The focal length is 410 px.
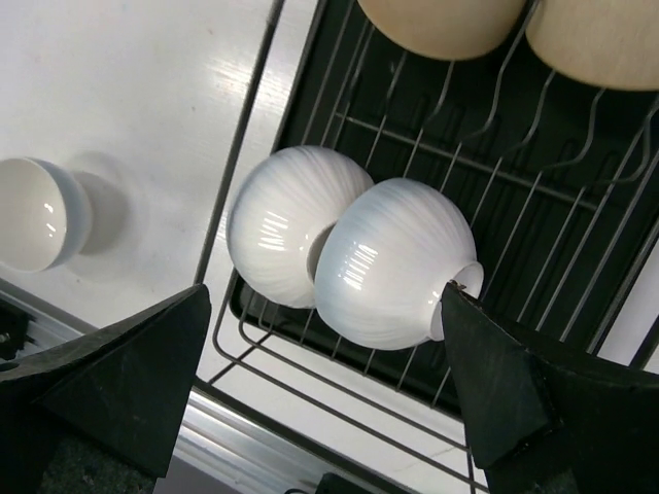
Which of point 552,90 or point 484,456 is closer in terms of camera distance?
point 484,456

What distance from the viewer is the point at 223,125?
1.319 ft

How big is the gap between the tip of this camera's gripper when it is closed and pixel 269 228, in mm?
109

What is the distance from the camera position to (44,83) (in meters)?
0.45

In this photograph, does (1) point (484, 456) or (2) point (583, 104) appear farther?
(2) point (583, 104)

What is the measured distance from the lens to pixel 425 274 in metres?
0.22

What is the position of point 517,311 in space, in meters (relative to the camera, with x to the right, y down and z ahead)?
(0.148, 0.055, 0.330)

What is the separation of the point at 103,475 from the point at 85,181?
0.45 meters

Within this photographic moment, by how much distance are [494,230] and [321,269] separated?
166mm

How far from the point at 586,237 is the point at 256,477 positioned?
410mm

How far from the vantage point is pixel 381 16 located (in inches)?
9.41

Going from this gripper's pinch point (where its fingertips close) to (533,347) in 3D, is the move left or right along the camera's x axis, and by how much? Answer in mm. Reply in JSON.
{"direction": "right", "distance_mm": 49}

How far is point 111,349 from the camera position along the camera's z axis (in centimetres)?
8.9

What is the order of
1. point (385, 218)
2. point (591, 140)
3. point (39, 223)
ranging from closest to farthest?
1. point (385, 218)
2. point (591, 140)
3. point (39, 223)

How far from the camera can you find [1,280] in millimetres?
508

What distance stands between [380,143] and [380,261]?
0.495 ft

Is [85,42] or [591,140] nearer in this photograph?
[591,140]

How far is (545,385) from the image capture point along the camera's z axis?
0.239ft

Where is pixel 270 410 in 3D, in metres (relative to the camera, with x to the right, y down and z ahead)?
(-0.072, 0.179, 0.435)

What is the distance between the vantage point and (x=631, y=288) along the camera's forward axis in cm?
29.9

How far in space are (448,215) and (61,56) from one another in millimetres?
459

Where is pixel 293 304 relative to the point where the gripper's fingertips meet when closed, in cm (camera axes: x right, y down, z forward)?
(-2.4, 2.2, 12.5)

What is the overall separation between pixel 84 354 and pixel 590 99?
350mm

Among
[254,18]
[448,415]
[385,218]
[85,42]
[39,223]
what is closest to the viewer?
[385,218]

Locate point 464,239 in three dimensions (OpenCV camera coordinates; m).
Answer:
(0.077, -0.003, 0.243)

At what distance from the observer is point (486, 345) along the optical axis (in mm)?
102

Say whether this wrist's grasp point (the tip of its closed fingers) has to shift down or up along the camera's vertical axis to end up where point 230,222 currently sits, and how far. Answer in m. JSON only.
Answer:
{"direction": "up", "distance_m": 0.033}
